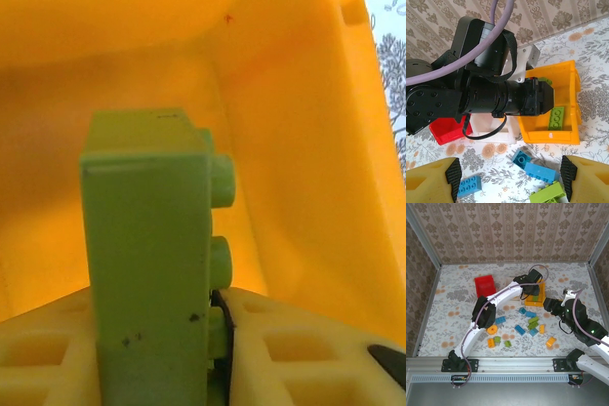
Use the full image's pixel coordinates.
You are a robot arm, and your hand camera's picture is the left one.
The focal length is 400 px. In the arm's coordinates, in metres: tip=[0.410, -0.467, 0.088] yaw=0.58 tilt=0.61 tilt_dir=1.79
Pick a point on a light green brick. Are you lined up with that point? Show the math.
Light green brick: pixel (147, 242)
Spot straight below the gripper: (165, 306)
Error right in the picture: about -0.011 m
Error up in the picture: about 0.018 m
Picture right, in the arm's axes = (cos(yaw), sin(yaw)) = (cos(0.58), sin(0.58)) = (0.836, 0.548)
Picture up, in the arm's axes = (-sin(yaw), cos(yaw)) = (-0.548, 0.836)
Move = error right * picture right + error up * picture up = -0.011 * (0.836, 0.548) + 0.018 * (-0.548, 0.836) = (-0.019, 0.009) m
New position = tip + move = (0.410, -0.467) + (-0.019, 0.009) = (0.391, -0.458) m
Length of the move = sqrt((-0.019)^2 + 0.009^2) = 0.021 m
Lined up (within 0.02 m)? 0.021 >= 0.02, so no
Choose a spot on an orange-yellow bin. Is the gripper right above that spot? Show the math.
Orange-yellow bin: pixel (309, 170)
Spot straight below the gripper: (165, 306)
Error right in the picture: about 0.046 m
Error up in the picture: about 0.033 m
Picture right, in the arm's axes = (cos(yaw), sin(yaw)) = (cos(0.58), sin(0.58)) = (0.836, 0.548)
Picture up, in the arm's axes = (-sin(yaw), cos(yaw)) = (-0.548, 0.836)
Move = error right * picture right + error up * picture up = 0.046 * (0.836, 0.548) + 0.033 * (-0.548, 0.836) = (0.020, 0.053) m
New position = tip + move = (0.410, -0.467) + (0.020, 0.053) = (0.430, -0.414) m
Length of the move = sqrt(0.020^2 + 0.053^2) = 0.057 m
Lined up (within 0.02 m)? 0.057 >= 0.02, so no
